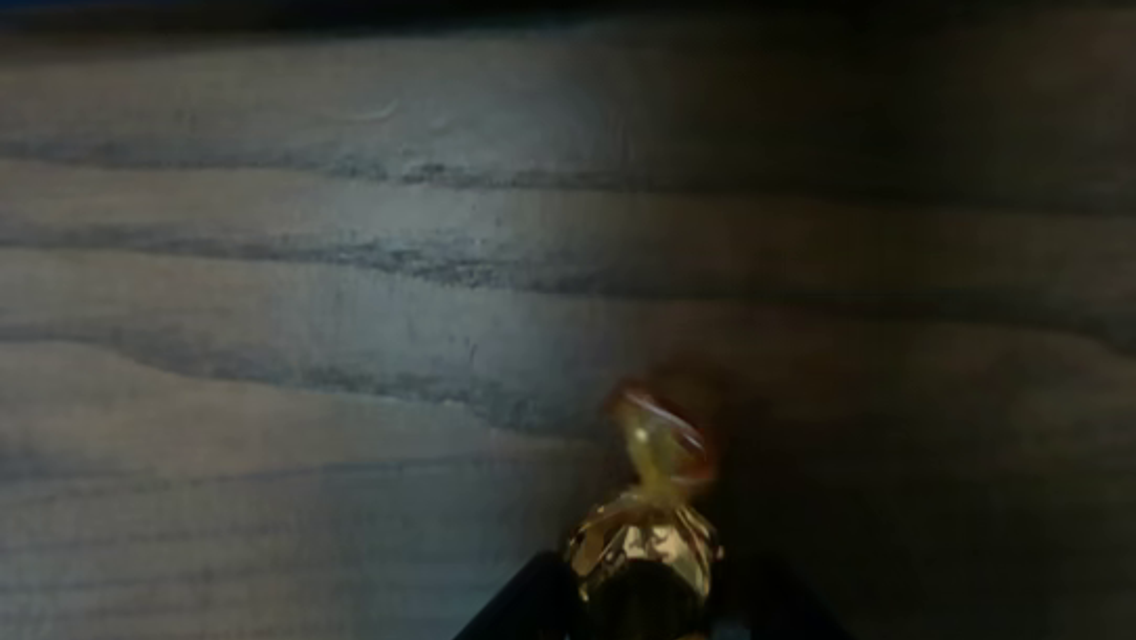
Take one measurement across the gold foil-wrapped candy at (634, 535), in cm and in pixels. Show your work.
Actual span ≈ 1.9 cm
Edges: (578, 527), (719, 549)
Span in the image = √((719 − 578)² + (549 − 527)²) = 143 px
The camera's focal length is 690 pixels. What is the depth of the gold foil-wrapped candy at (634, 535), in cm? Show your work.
Depth = focal length × actual span ÷ span in the image = 690 × 1.9 ÷ 143 = 9.2 cm
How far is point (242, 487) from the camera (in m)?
0.101
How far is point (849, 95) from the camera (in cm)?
8.9
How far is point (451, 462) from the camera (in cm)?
10.0
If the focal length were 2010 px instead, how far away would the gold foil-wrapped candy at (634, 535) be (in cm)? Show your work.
Depth = focal length × actual span ÷ span in the image = 2010 × 1.9 ÷ 143 = 26.7 cm
